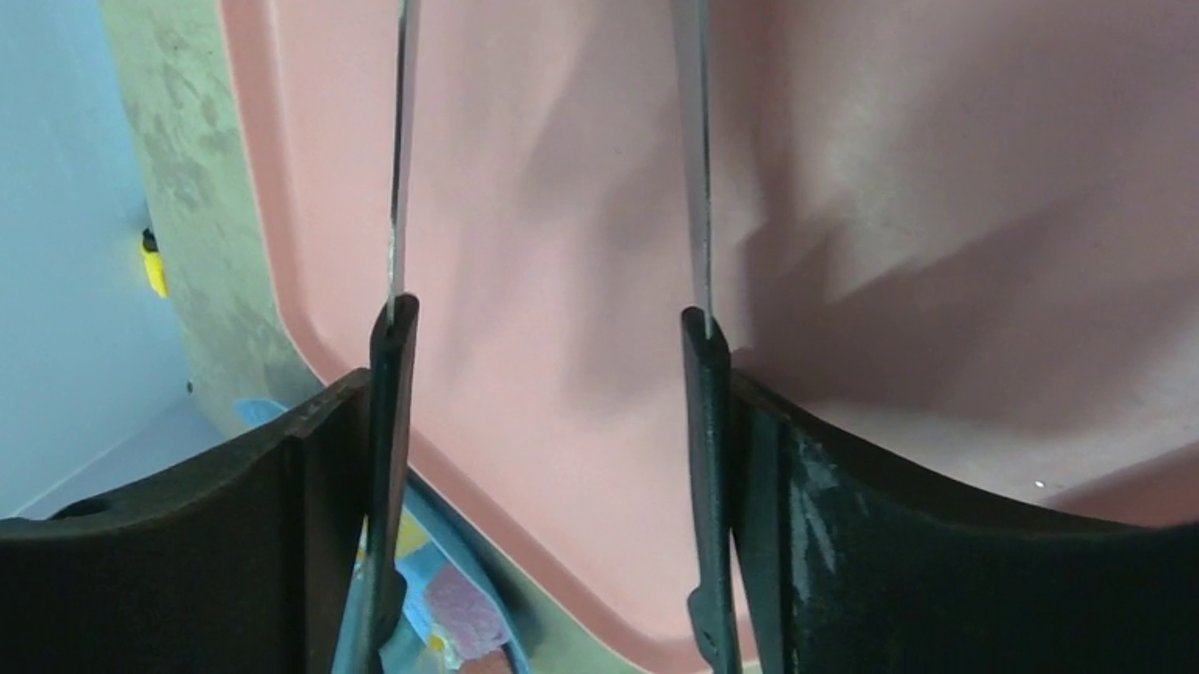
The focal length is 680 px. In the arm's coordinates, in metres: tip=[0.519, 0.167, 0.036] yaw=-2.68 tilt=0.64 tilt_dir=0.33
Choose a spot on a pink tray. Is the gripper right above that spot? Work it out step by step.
Pink tray: at (959, 67)
Where the gripper would land: (608, 316)
Gap right in the image ≈ 0.049 m
Gap up in the image ≈ 0.078 m
Image right, in the arm's axes = (cos(yaw), sin(yaw)) = (cos(-2.68), sin(-2.68)) = (-0.895, -0.445)
Image up, in the arm's axes = (-sin(yaw), cos(yaw)) = (0.445, -0.895)
Move = gap right × image right + gap up × image up = 0.049 × (-0.895, -0.445) + 0.078 × (0.445, -0.895) = (-0.009, -0.092) m
New position = tip + move = (0.519, 0.167) + (-0.009, -0.092) = (0.510, 0.075) m
Length of the move = √((-0.009)² + (-0.092)²) = 0.092 m
Lined up (within 0.02 m)? 0.092 ≥ 0.02, so no
